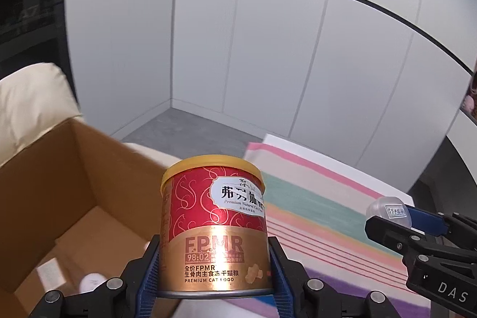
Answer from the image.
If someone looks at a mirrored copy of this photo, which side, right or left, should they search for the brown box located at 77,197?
Right.
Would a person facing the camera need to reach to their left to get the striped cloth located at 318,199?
Yes.
